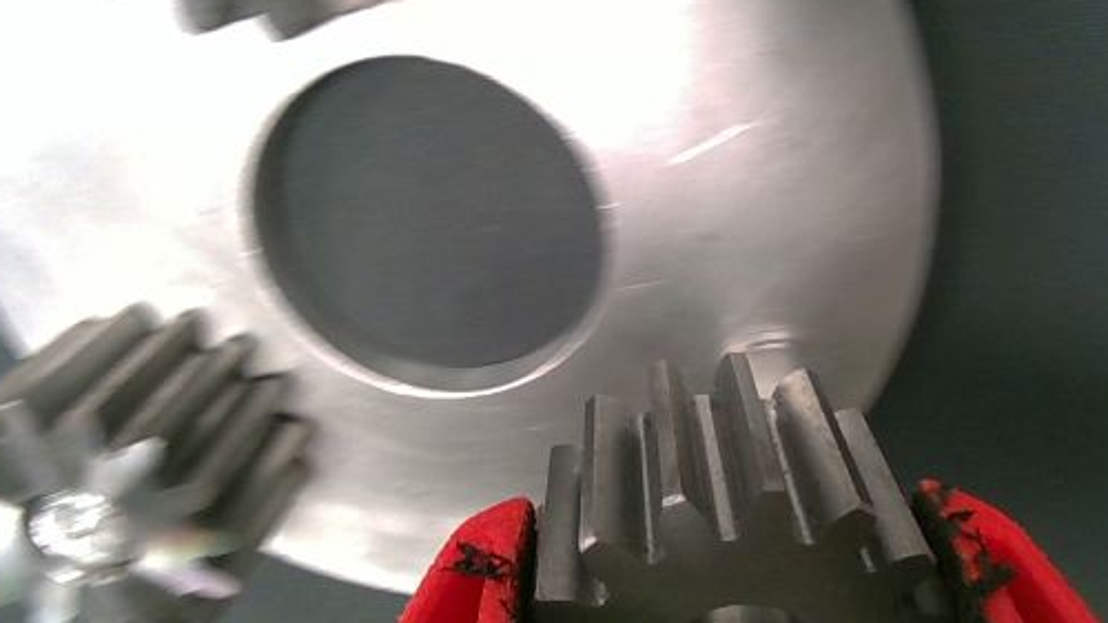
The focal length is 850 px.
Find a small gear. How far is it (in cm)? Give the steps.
Location: (739, 593)
Opposite edges: (537, 578), (934, 578)
Span in the image = 934 − 537 = 397 px
Physical span ≈ 3.8 cm
Distance = focal length × physical span / span in the image = 850 × 3.8 / 397 = 8.1 cm
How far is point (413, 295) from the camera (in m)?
0.127
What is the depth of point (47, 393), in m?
0.113
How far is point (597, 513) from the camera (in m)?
0.081
